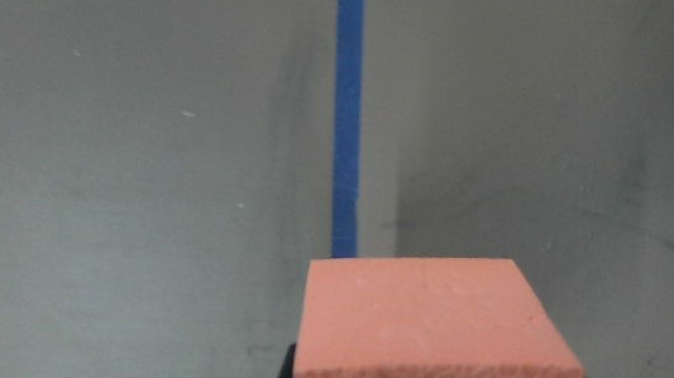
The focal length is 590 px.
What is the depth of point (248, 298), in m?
0.226
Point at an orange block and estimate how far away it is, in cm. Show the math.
Location: (434, 360)
Edge pixels: (295, 360), (577, 360)
Apparent span = 577 - 295 = 282 px
Physical span ≈ 5.6 cm
Distance = focal length * physical span / apparent span = 590 * 5.6 / 282 = 11.7 cm
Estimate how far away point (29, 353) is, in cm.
22.5
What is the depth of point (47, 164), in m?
0.217
